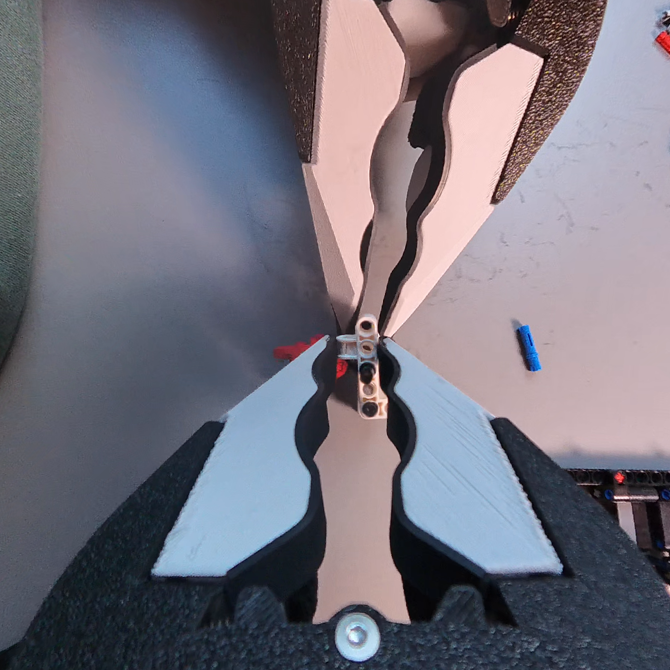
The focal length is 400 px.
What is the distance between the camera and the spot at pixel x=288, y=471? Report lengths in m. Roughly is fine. 0.08 m
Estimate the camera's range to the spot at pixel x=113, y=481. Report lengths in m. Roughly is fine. 0.16 m
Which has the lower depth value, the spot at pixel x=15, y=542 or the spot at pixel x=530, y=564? the spot at pixel x=530, y=564
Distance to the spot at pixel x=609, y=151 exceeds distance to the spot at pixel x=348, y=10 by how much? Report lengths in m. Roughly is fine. 0.11 m
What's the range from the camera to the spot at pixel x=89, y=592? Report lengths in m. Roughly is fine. 0.06 m
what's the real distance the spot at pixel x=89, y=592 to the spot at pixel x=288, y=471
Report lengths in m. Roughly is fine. 0.04 m
